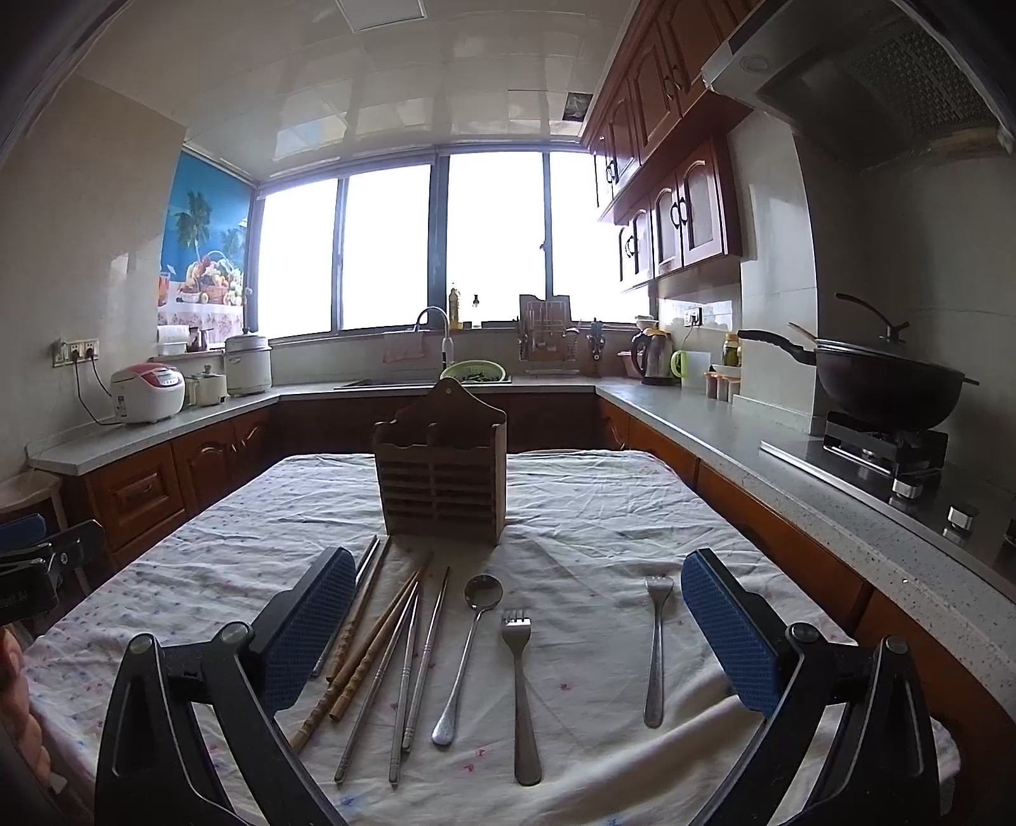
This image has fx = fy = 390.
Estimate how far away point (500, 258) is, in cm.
217.3
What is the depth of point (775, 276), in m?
0.78
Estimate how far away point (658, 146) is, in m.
1.00
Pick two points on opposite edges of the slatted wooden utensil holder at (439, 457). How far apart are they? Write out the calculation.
Real size ≈ 18.9 cm
Edge pixels: (438, 535), (441, 380)
Apparent size = sqrt((441 - 438)^2 + (535 - 380)^2) = 155 px
